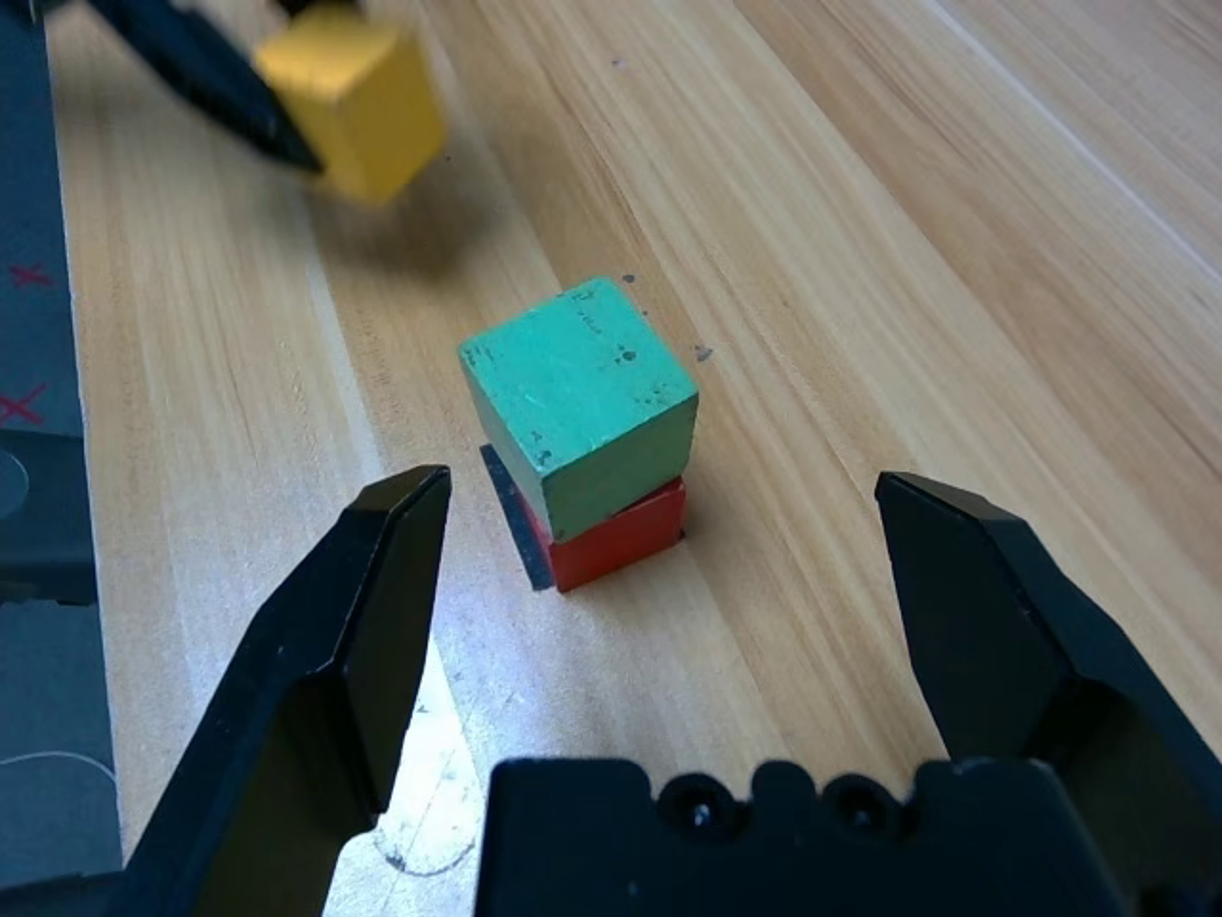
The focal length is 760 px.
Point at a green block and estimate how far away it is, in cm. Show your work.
Pixel: (583, 396)
Opposite edges: (530, 309), (642, 496)
Size in the image = √((642 − 530)² + (496 − 309)²) = 218 px
Actual size ≈ 5.3 cm
Distance from the camera = focal length × actual size / size in the image = 760 × 5.3 / 218 = 18.5 cm
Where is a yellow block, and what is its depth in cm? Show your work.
Pixel: (346, 75)
Opposite edges: (302, 132), (424, 57)
Size in the image = √((424 − 302)² + (132 − 57)²) = 143 px
Actual size ≈ 4.4 cm
Distance from the camera = focal length × actual size / size in the image = 760 × 4.4 / 143 = 23.4 cm
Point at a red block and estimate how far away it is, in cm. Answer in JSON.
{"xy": [642, 530], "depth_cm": 21.0}
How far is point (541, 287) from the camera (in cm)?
28.1
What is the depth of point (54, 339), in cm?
119.9
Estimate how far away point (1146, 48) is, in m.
0.337
